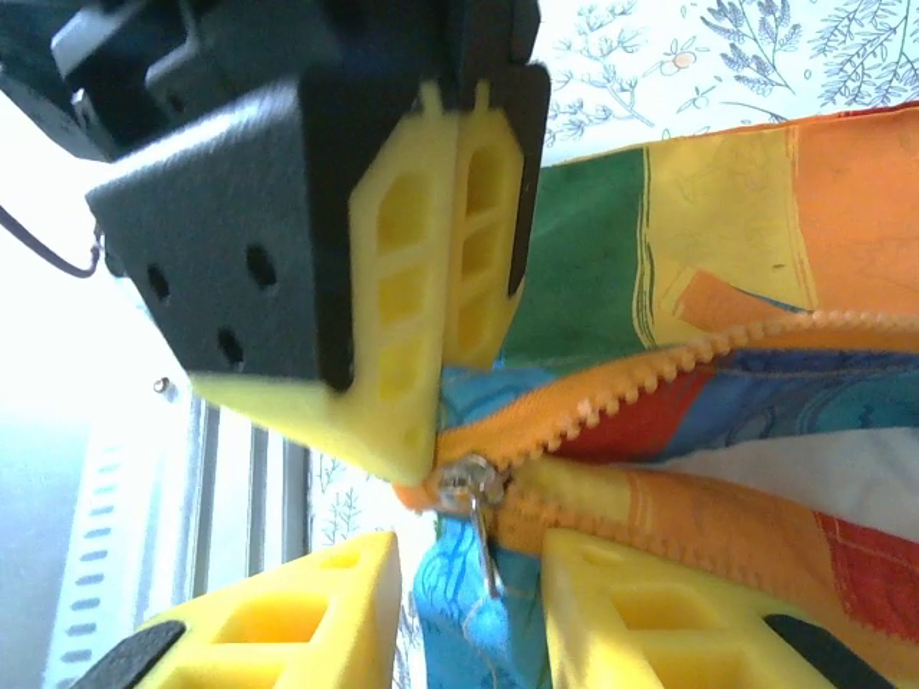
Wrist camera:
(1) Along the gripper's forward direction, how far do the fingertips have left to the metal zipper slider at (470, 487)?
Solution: 8 mm
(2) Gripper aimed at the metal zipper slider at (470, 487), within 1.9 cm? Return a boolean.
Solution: true
